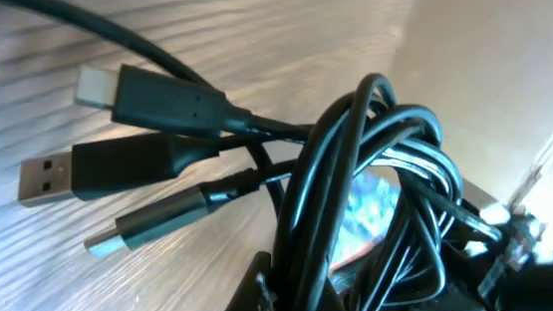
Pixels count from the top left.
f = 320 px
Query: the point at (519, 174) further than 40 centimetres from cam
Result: yes
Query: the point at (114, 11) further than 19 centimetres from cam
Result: no
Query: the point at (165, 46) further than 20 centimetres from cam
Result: no
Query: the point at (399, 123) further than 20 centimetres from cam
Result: no
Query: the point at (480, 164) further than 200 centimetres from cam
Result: no
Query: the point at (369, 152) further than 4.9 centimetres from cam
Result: yes
